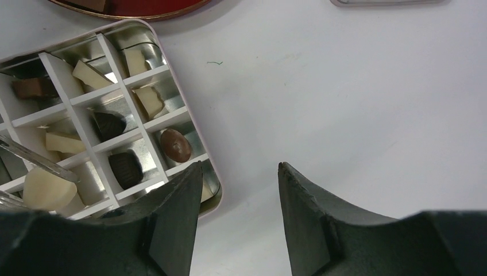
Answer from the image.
Measured left/right from the fingertips, the red plate at 144,11 sits 100mm to the left.
In the pointing direction, the distance still to close between the jaws and the red plate at 144,11 is 182mm.
Counting only the direction the gripper points, the white divider grid at 24,118 is ahead of the jaw tips by 55mm.
In this image, the depth of the chocolate at 174,144 is roughly 232mm.
